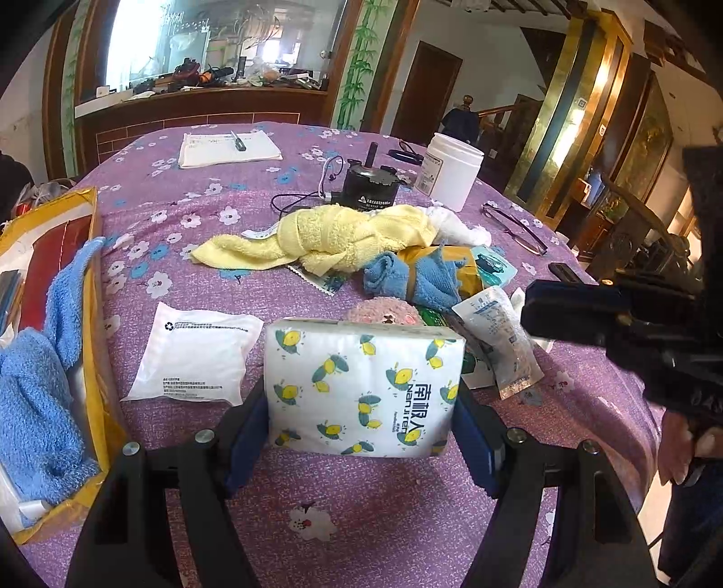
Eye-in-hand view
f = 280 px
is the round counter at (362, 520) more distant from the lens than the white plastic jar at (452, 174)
no
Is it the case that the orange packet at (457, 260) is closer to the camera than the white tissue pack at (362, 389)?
no
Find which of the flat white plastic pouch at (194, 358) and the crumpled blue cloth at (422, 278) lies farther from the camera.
the crumpled blue cloth
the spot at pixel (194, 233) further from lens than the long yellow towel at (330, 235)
yes
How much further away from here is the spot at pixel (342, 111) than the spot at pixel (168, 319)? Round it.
~101 cm
